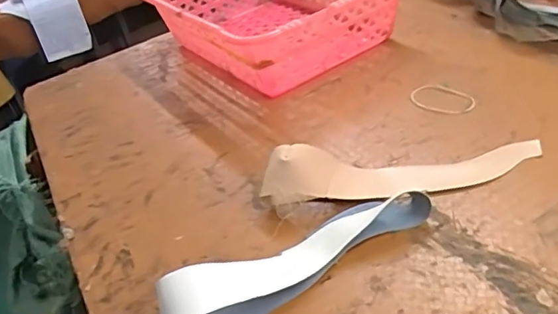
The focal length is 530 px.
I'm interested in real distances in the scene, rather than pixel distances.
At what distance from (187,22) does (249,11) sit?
30.1 cm

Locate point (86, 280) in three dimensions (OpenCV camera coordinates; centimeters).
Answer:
(-20.5, 13.1, 56.7)

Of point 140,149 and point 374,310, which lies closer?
point 374,310

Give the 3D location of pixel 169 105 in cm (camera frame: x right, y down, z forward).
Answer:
(-17.3, -8.1, 84.0)

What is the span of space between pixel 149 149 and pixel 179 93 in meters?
0.149

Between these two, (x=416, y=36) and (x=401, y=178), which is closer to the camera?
(x=401, y=178)

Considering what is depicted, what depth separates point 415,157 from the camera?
626 millimetres

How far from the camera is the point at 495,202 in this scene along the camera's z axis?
0.542 metres

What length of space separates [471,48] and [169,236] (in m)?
0.530

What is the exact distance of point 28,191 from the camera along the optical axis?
769 millimetres

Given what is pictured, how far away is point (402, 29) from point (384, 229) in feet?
1.508

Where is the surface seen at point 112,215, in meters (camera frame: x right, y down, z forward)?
(-0.204, 0.071, 0.652)

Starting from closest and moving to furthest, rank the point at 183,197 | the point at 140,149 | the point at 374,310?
1. the point at 374,310
2. the point at 183,197
3. the point at 140,149

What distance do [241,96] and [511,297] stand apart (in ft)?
1.641

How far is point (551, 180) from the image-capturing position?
21.77 inches

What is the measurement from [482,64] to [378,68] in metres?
0.150

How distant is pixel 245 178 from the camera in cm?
65.6

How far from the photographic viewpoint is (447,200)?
0.557m

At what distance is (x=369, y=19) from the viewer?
2.640ft

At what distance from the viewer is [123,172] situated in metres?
0.718

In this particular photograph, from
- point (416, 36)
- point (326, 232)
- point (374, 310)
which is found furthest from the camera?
point (416, 36)

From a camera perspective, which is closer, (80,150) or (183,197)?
(183,197)

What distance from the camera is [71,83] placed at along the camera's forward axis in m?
0.986
